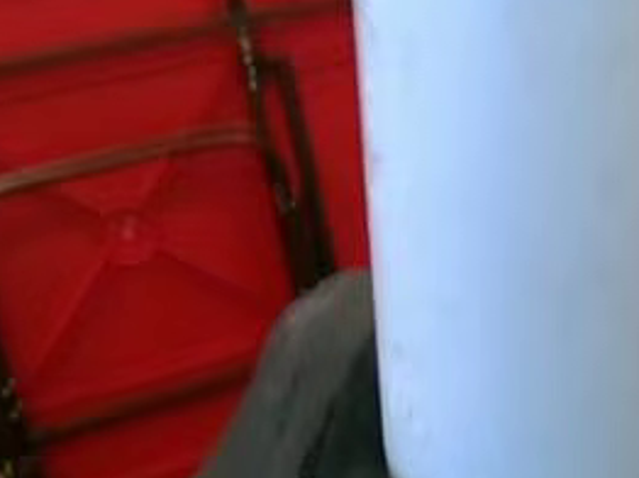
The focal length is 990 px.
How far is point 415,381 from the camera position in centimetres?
6.3

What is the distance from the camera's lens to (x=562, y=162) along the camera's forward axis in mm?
55

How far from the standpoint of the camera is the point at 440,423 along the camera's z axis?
0.203ft

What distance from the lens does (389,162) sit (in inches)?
2.43

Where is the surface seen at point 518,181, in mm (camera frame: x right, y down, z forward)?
(12, -3, 56)

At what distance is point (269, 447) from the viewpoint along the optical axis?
0.218ft

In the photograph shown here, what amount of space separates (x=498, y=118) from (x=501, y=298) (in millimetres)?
11

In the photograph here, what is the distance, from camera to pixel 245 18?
1068mm

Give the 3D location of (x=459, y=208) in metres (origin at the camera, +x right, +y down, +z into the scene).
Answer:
(0.008, -0.002, 0.058)

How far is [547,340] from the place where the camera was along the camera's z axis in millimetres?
57

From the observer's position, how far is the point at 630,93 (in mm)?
54

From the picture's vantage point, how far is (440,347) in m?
0.061

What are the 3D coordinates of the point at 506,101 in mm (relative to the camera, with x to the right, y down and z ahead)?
(11, -8, 56)

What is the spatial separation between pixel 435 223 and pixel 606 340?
1.2 centimetres
